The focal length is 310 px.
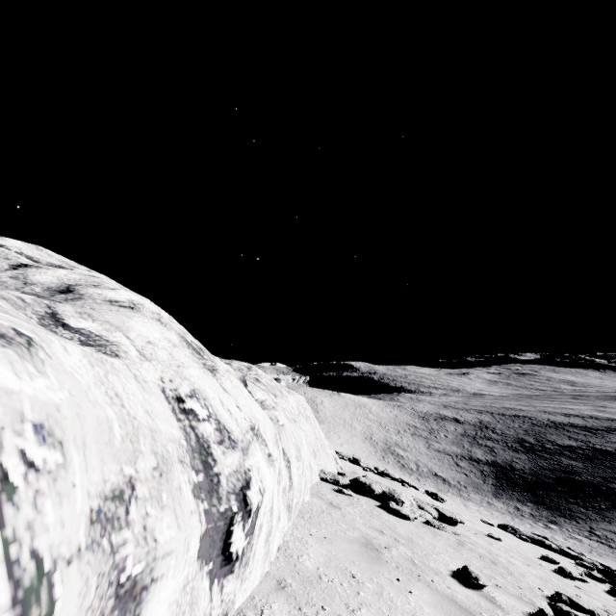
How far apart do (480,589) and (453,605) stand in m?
1.51

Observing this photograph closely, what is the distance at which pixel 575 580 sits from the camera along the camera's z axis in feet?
28.3

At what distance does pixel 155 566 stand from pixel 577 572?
14479mm

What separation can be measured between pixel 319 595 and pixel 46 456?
3.85 meters

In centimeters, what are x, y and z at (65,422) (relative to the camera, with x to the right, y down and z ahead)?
(-138, 65, 176)

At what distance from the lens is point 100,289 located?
4.39 meters

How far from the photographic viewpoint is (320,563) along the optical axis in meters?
4.58

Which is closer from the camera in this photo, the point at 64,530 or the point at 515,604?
the point at 64,530

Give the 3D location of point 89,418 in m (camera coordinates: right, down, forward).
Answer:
(-1.39, 0.70, 1.95)

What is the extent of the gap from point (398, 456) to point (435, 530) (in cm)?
5950

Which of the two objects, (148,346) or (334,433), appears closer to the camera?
(148,346)

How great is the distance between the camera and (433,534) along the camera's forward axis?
27.5 feet

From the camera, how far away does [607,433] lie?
73.6 meters

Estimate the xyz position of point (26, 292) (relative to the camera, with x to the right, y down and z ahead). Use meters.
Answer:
(-3.25, -0.18, 3.56)

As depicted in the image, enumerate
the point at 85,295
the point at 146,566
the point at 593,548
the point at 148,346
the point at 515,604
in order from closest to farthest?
the point at 146,566 < the point at 148,346 < the point at 85,295 < the point at 515,604 < the point at 593,548

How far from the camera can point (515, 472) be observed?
58344 mm

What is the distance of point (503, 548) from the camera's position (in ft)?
32.8

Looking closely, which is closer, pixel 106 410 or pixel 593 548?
pixel 106 410

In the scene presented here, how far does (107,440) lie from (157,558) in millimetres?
845

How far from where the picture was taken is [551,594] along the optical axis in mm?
6551

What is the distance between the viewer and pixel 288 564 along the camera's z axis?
168 inches

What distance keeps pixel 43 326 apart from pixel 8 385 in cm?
155

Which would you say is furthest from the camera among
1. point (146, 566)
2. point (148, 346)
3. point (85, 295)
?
point (85, 295)
